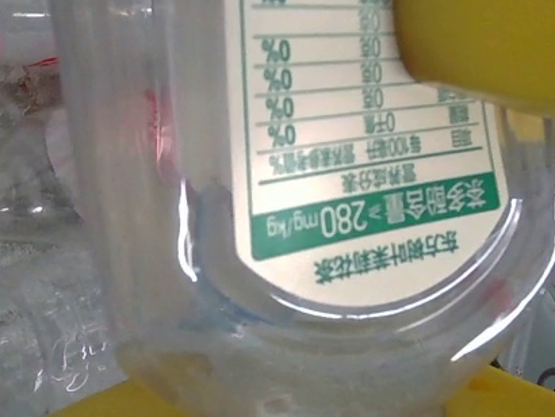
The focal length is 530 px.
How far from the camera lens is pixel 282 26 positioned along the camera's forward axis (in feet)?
0.165

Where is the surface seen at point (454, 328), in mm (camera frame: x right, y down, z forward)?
(21, 14, 61)

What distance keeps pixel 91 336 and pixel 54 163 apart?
8.9cm

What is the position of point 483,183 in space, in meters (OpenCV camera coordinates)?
(0.025, -0.003, 0.062)

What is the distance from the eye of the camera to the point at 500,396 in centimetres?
7.4

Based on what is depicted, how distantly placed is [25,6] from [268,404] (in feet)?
0.790

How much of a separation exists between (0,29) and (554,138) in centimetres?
24.4

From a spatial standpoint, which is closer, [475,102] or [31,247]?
[475,102]

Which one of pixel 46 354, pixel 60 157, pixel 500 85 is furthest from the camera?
pixel 60 157

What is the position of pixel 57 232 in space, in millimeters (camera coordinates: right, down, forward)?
(-108, 11, 268)

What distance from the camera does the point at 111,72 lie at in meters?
0.052

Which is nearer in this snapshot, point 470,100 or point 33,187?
point 470,100

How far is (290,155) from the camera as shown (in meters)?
0.053

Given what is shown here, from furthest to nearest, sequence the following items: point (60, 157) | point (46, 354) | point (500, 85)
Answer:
point (60, 157) > point (46, 354) > point (500, 85)

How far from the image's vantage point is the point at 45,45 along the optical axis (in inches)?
9.98

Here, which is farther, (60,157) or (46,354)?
(60,157)

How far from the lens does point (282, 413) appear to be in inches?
2.26

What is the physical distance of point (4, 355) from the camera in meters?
0.237

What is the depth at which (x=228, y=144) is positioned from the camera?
52 millimetres

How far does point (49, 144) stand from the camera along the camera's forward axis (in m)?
0.277

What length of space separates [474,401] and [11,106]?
0.878ft
